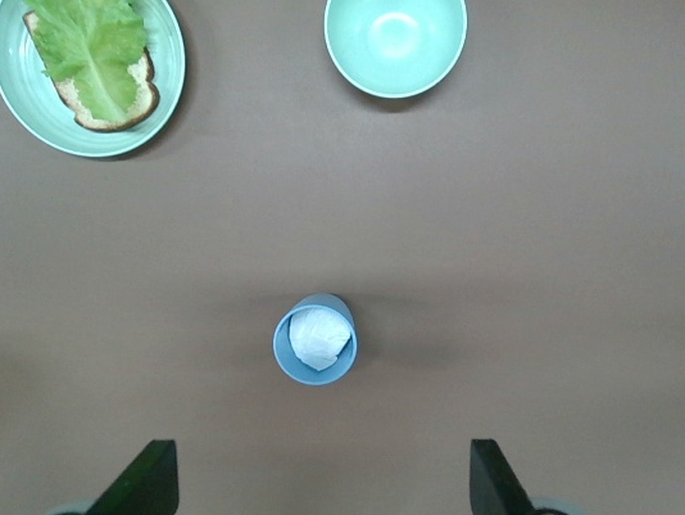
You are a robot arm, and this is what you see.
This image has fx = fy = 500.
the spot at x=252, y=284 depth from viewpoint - 22.3 inches
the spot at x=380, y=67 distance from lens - 20.2 inches
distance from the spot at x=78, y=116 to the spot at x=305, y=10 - 10.2 inches
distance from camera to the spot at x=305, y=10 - 20.3 inches
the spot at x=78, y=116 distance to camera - 20.6 inches
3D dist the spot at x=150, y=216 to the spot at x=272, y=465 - 12.9 inches
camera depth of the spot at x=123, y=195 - 21.8 inches
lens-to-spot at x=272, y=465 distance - 23.8 inches
